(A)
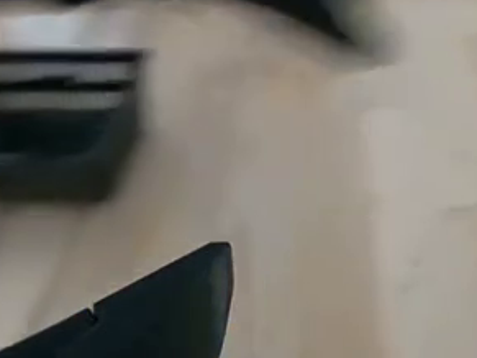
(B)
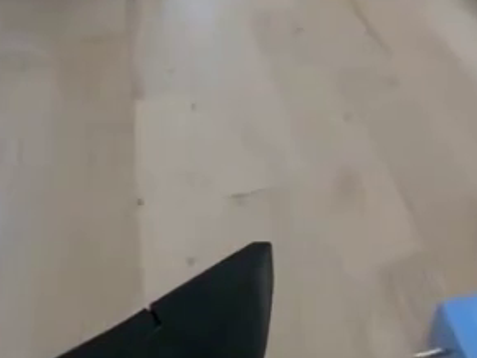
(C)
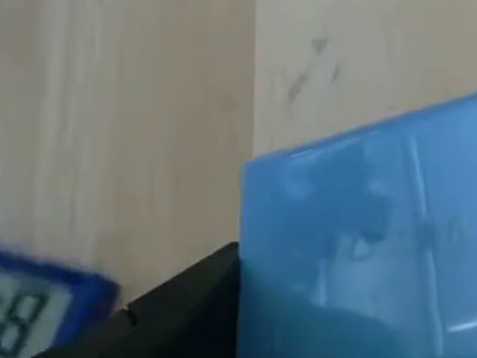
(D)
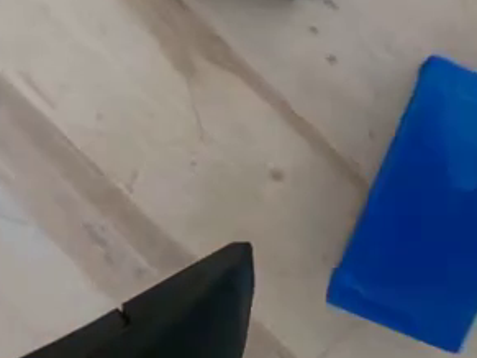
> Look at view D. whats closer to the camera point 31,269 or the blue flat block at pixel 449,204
The blue flat block at pixel 449,204.
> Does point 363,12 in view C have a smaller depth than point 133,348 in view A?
No.
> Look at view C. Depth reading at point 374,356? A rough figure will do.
Approximately 0.08 m.
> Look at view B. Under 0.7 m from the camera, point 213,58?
Yes.
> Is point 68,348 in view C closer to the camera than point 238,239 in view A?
Yes.
